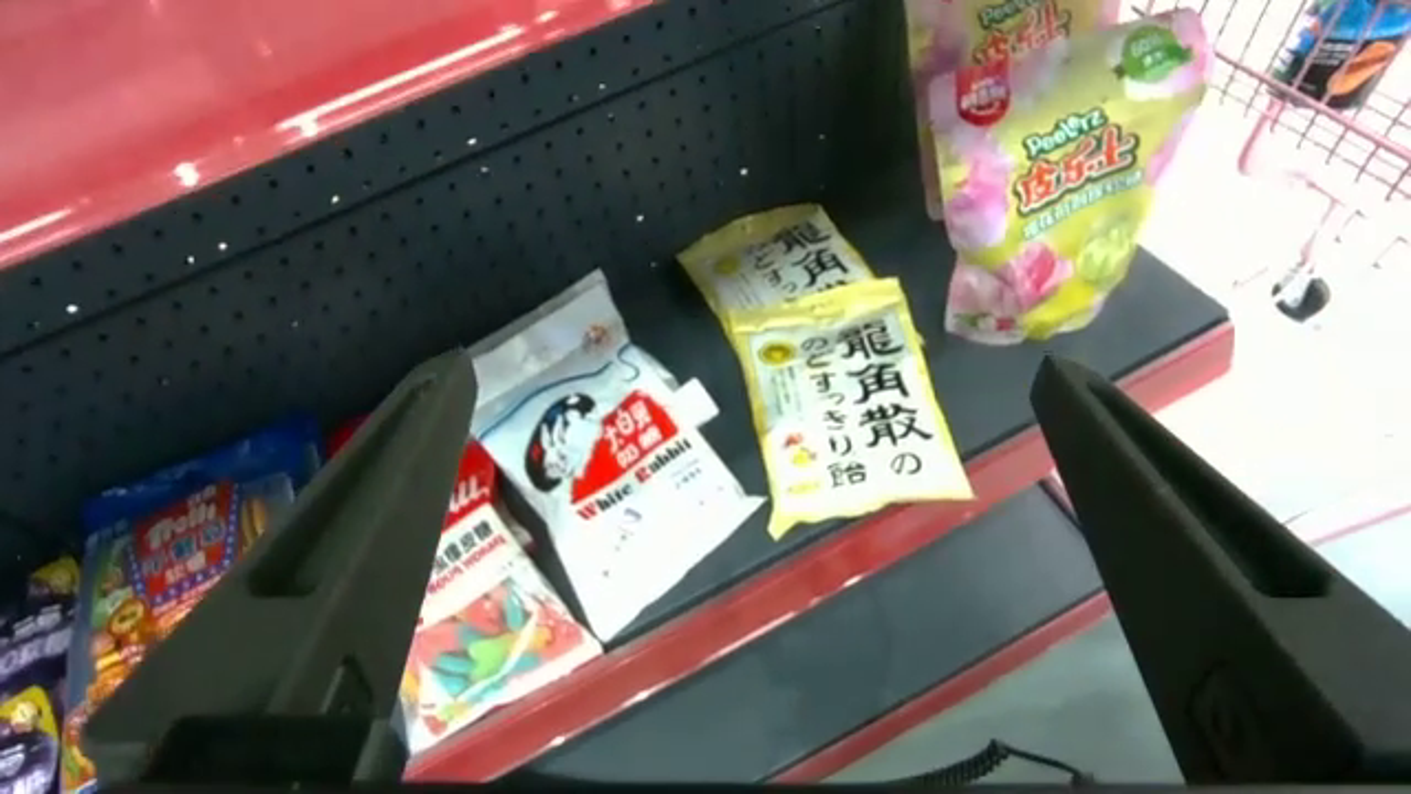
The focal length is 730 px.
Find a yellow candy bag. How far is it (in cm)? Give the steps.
Position in the image: (849, 420)
Opposite edges: (754, 423), (931, 386)
Size in pixels = sqrt((931 - 754)**2 + (423 - 386)**2) = 181 px
True size ~ 12.5 cm
Depth = focal length * true size / size in pixels = 730 * 12.5 / 181 = 50.4 cm
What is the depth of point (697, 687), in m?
0.822
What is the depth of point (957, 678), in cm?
80.2
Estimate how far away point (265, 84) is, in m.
0.129
